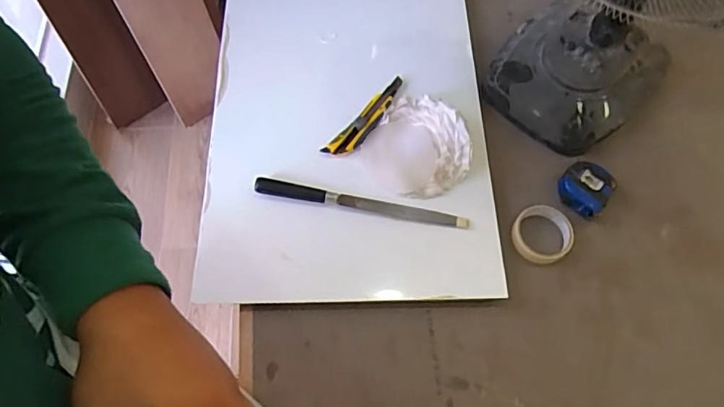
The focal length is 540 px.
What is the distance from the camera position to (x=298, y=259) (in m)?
0.788

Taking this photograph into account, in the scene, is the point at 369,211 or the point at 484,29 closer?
the point at 369,211

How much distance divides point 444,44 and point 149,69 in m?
0.879

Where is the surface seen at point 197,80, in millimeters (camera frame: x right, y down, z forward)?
(-452, -338, 1470)

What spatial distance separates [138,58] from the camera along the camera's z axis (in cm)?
143.3

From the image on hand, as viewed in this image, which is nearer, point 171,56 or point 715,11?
point 715,11

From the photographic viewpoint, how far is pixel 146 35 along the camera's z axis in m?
1.380

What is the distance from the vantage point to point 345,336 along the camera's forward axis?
756 millimetres

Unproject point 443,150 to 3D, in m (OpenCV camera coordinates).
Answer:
(0.127, -0.083, 0.838)

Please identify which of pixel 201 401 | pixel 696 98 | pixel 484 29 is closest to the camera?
pixel 201 401

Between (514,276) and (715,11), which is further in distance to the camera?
(514,276)

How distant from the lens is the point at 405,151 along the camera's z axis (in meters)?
0.864

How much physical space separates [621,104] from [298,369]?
672 mm

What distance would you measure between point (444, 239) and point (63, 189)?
22.31 inches

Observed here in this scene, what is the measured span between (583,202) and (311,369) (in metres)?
0.478

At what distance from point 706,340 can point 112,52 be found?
143.2cm

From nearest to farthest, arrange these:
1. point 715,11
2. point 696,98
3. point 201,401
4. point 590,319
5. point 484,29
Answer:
1. point 201,401
2. point 715,11
3. point 590,319
4. point 696,98
5. point 484,29

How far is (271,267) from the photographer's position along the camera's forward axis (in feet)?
2.552

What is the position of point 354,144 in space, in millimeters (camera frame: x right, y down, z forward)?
(-12, -94, 855)

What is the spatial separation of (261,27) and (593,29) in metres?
0.604

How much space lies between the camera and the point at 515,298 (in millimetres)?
783

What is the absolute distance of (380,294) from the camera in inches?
29.70

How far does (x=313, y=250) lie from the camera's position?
0.796 metres
